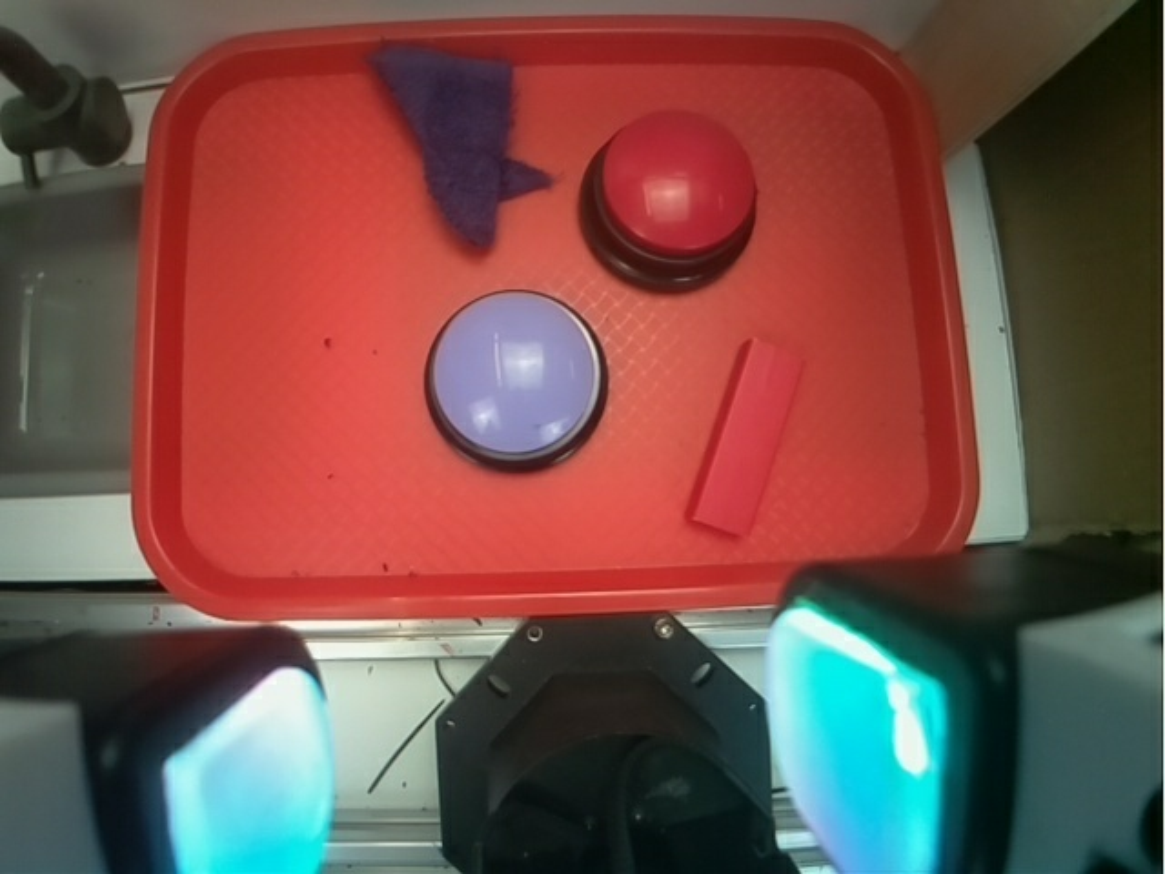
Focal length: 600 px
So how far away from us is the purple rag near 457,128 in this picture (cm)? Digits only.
28.9
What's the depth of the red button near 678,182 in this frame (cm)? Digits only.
26.6
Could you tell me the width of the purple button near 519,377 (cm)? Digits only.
8.0
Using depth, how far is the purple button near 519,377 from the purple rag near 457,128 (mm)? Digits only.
130
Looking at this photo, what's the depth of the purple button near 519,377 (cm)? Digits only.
27.3
